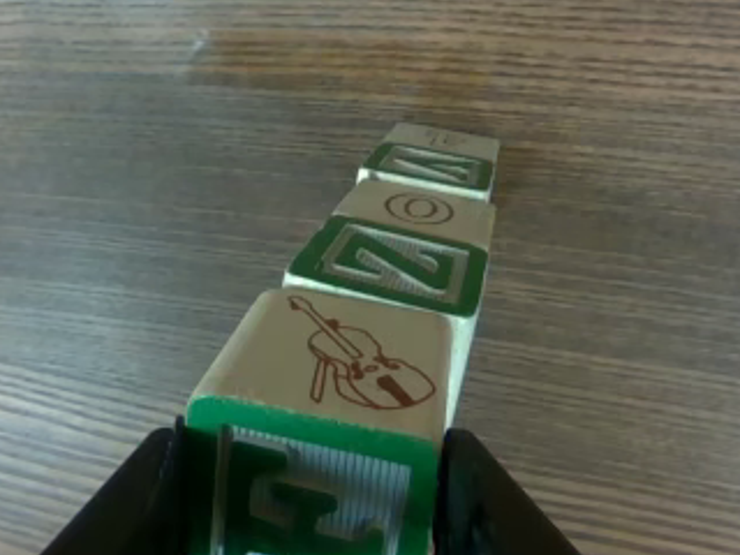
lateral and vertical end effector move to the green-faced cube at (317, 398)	Right by 1 millimeter / up by 12 millimeters
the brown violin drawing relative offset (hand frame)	Right by 8 millimeters / up by 11 millimeters / forward by 3 millimeters
